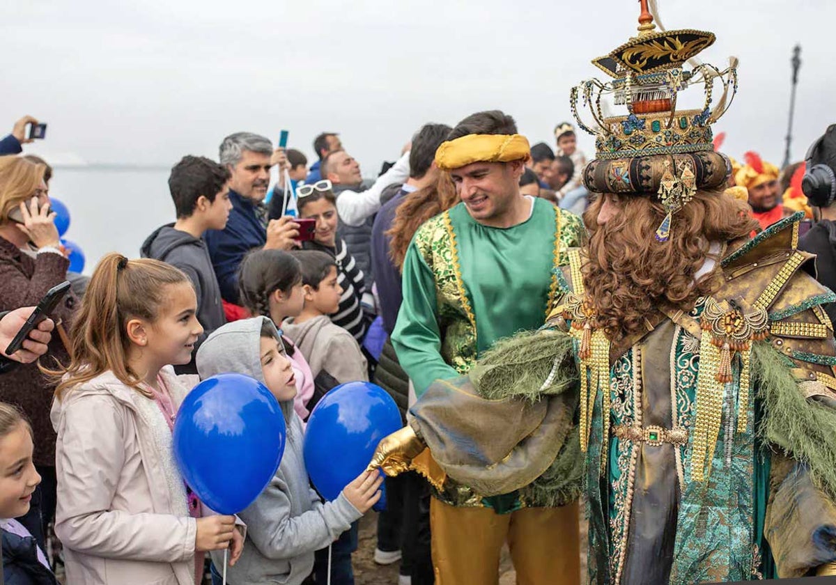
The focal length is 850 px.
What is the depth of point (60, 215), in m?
5.805
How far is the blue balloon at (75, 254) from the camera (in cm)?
625.4
